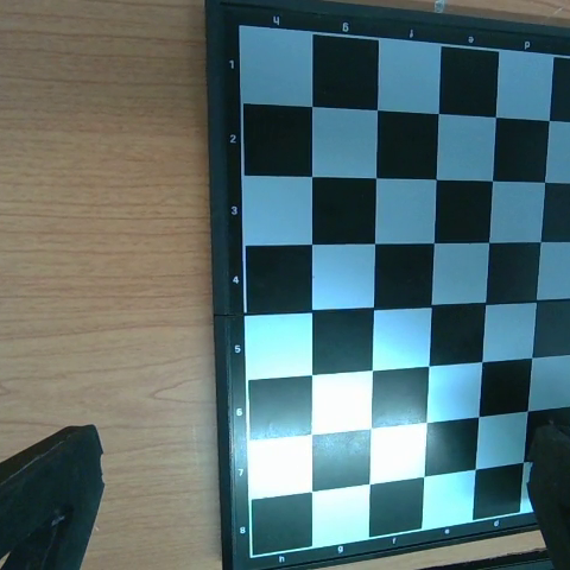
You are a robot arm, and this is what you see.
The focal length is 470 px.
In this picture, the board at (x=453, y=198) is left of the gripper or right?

right

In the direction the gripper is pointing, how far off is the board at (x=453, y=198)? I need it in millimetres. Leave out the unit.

160

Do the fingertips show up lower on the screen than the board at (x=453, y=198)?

yes

